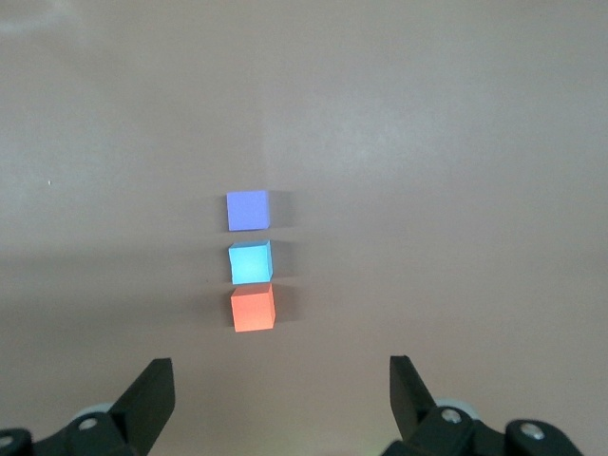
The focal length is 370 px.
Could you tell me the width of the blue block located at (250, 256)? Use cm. 6.4 centimeters
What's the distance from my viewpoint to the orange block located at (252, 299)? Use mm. 599 millimeters
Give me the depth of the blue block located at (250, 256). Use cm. 58.9 centimeters
